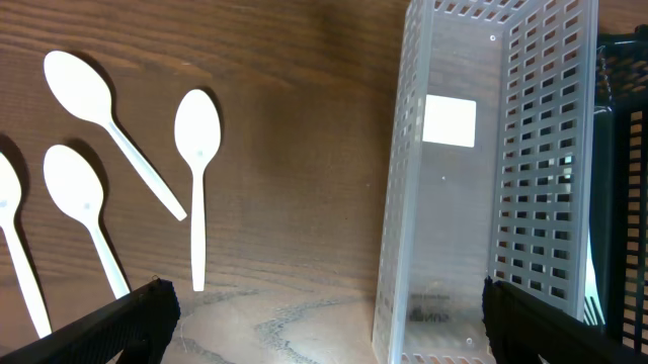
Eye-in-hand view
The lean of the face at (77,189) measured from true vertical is 87 degrees.
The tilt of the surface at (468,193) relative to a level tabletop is 0 degrees.
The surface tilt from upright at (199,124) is 87 degrees.
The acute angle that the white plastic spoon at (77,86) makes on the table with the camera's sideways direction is 46 degrees.
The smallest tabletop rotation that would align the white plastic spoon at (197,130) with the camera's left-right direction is 89 degrees.
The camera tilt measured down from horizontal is 83 degrees.
